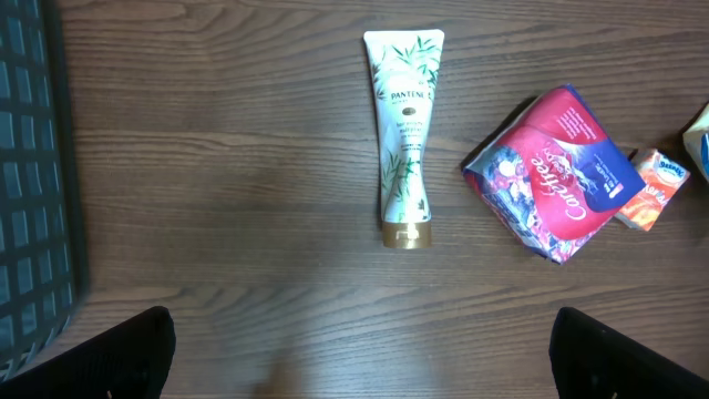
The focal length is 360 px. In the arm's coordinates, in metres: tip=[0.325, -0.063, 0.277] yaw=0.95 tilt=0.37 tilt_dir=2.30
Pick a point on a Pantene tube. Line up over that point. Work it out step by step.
Pantene tube: at (402, 51)
Spot straight below the gripper: (331, 207)
Error right in the image: about 0.067 m
Error up in the image: about 0.152 m
Image right, in the arm's axes = (cos(yaw), sin(yaw)) = (cos(0.95), sin(0.95)) = (0.582, 0.813)
Image up, in the arm's axes = (-sin(yaw), cos(yaw)) = (-0.813, 0.582)
Move = error right * image right + error up * image up = 0.067 * (0.582, 0.813) + 0.152 * (-0.813, 0.582) = (-0.085, 0.143) m
Target = tip + move = (0.325, -0.063) + (-0.085, 0.143) = (0.240, 0.080) m
Distance to move = sqrt((-0.085)^2 + 0.143^2) = 0.166 m
Lined up before moving (within 0.02 m)? 0.166 >= 0.02, so no
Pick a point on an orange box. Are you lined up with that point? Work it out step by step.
Orange box: at (663, 175)
Spot straight below the gripper: (331, 207)
Error right in the image: about 0.338 m
Error up in the image: about 0.038 m
Image right, in the arm's axes = (cos(yaw), sin(yaw)) = (cos(0.95), sin(0.95)) = (0.582, 0.813)
Image up, in the arm's axes = (-sin(yaw), cos(yaw)) = (-0.813, 0.582)
Move = error right * image right + error up * image up = 0.338 * (0.582, 0.813) + 0.038 * (-0.813, 0.582) = (0.166, 0.297) m
Target = tip + move = (0.325, -0.063) + (0.166, 0.297) = (0.491, 0.234) m
Distance to move = sqrt(0.166^2 + 0.297^2) = 0.340 m
Lined up (within 0.02 m)? 0.340 >= 0.02, so no
